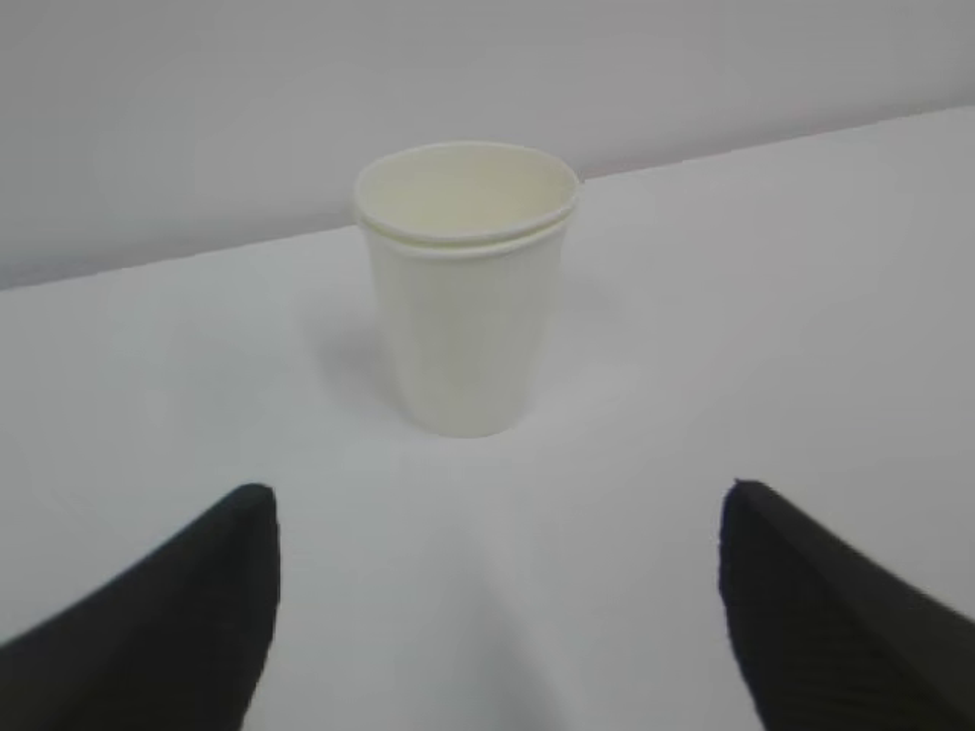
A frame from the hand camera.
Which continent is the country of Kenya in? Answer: Africa
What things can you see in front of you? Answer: A white cup on a white surface, with two dark gripper fingers at the bottom corners.
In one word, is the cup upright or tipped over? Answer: Upright
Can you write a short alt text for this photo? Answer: A plain white cup stands on a white surface, seen between two dark gripper fingers.
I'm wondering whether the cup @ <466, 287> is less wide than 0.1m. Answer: Yes.
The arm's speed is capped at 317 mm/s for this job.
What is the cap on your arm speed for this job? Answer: 317 mm/s
